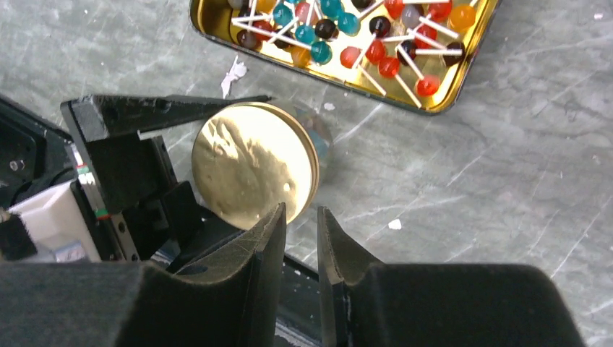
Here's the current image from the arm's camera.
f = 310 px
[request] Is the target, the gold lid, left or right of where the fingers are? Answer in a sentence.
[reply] To line up with the gold lid, the gripper must shift left.
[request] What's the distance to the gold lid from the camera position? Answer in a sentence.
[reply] The depth of the gold lid is 0.194m.
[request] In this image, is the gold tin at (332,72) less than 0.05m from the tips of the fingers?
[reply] No
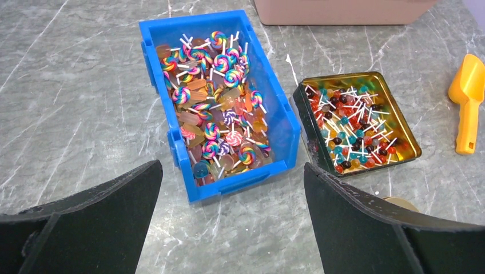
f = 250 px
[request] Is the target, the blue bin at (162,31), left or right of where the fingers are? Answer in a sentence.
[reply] To line up with the blue bin, the gripper must shift left.
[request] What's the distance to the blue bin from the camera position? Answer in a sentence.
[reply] The depth of the blue bin is 0.335m.
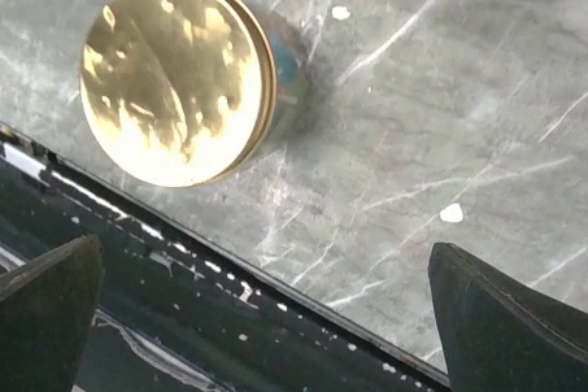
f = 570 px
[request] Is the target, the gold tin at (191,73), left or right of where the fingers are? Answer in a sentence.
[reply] To line up with the gold tin, the gripper must shift left.
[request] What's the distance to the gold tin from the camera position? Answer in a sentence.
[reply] The depth of the gold tin is 0.219m.
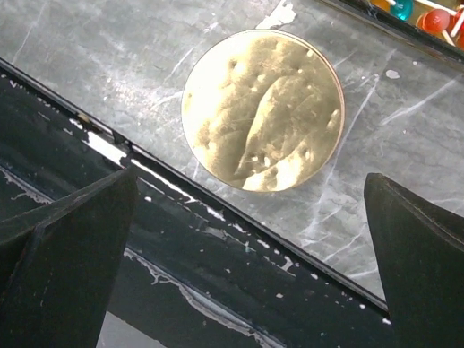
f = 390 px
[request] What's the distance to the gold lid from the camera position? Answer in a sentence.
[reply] The depth of the gold lid is 0.194m.
